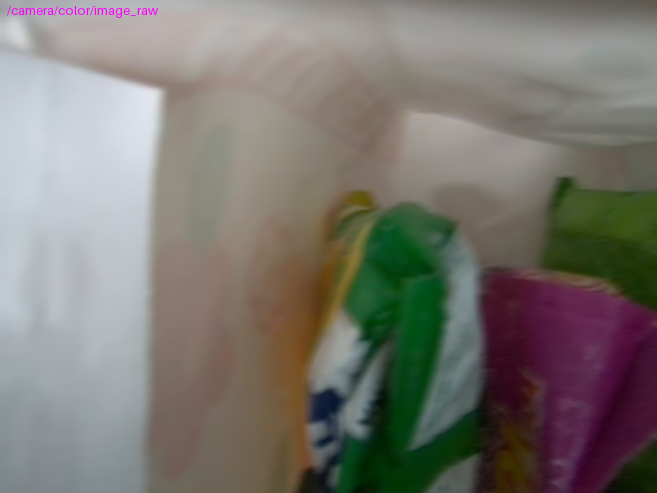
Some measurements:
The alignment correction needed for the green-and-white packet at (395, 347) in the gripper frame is 0.5 inches right and 1.4 inches up.
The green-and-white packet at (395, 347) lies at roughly 3.2 inches from the camera.
